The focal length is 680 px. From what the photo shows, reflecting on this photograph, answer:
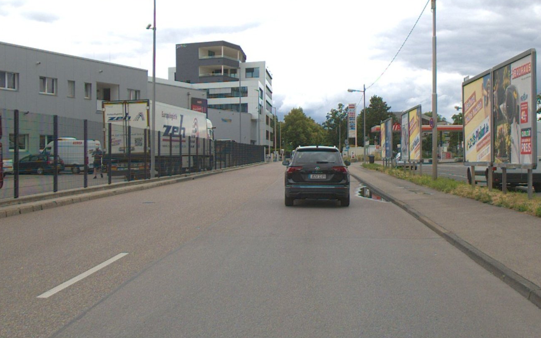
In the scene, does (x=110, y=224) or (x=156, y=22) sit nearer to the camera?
(x=110, y=224)

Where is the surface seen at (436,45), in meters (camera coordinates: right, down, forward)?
(7.13, -5.04, 28.73)

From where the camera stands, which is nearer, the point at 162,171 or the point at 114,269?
the point at 114,269

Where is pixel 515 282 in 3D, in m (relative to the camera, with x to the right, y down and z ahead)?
(2.87, 1.27, 7.88)

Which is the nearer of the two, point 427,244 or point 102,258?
point 102,258

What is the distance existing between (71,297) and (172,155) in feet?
90.1

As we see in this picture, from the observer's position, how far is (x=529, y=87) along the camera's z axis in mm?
16498

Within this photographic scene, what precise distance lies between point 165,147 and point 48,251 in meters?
22.6

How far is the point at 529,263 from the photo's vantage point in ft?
28.3

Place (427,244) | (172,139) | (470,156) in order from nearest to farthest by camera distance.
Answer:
1. (427,244)
2. (470,156)
3. (172,139)

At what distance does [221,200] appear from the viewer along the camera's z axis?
69.8 feet

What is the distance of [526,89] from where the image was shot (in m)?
16.6

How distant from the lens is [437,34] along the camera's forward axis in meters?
28.7

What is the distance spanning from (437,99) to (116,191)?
45.6 feet

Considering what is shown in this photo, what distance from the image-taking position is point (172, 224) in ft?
45.8

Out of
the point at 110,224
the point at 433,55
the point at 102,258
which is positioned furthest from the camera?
the point at 433,55

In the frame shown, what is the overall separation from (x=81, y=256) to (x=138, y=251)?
2.97 ft

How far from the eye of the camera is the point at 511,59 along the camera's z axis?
1788 cm

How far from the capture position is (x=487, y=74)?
20.4 m

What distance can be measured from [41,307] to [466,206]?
12138 millimetres

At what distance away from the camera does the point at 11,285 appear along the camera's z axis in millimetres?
7728

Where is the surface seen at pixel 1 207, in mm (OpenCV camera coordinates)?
(-6180, 841, 15831)

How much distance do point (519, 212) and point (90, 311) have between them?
10741 millimetres
